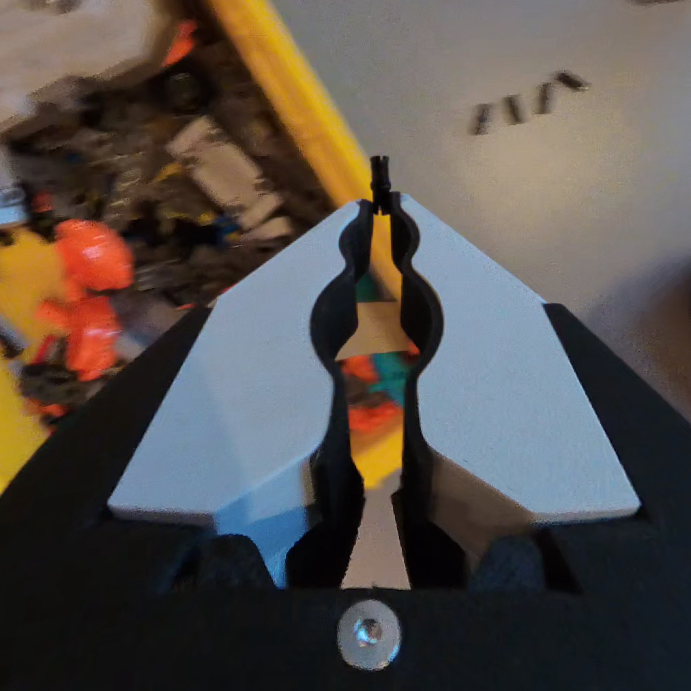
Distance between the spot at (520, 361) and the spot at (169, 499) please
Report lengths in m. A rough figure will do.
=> Roughly 0.05 m.
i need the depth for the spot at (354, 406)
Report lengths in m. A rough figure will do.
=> Roughly 0.27 m.
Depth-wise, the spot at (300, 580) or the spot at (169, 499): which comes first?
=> The spot at (169, 499).
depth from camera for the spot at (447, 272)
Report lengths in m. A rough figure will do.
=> Roughly 0.10 m.
